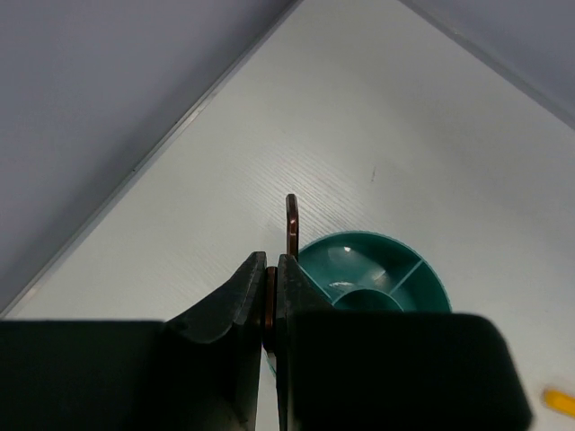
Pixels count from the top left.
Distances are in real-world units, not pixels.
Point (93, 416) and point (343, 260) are 12.6 inches apart.
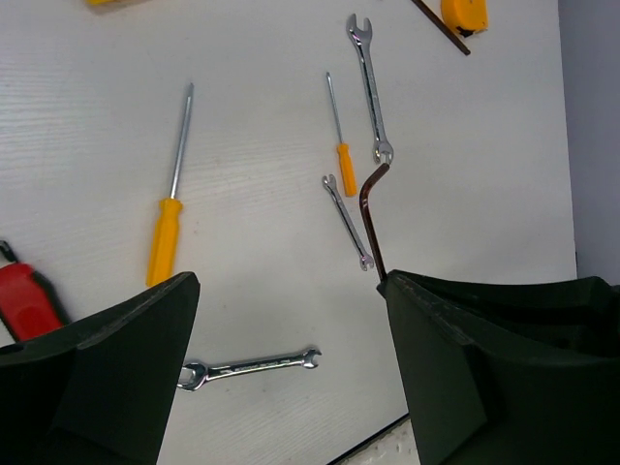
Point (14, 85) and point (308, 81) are 8.8 inches apart.
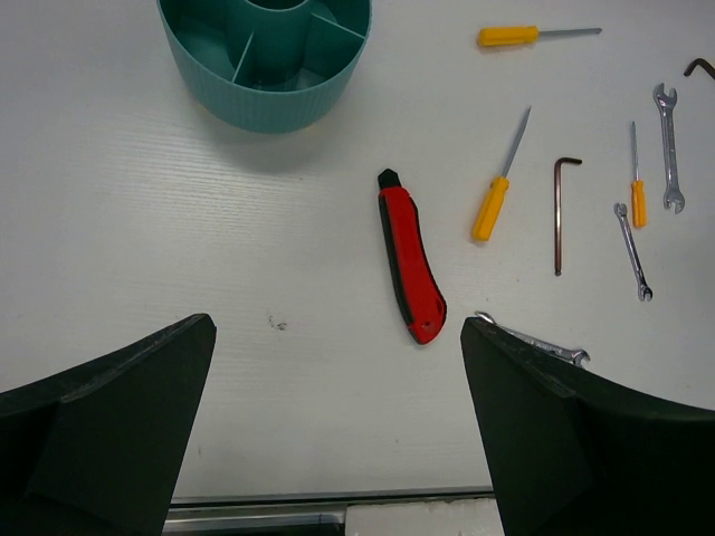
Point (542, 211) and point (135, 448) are 17.0 inches apart.
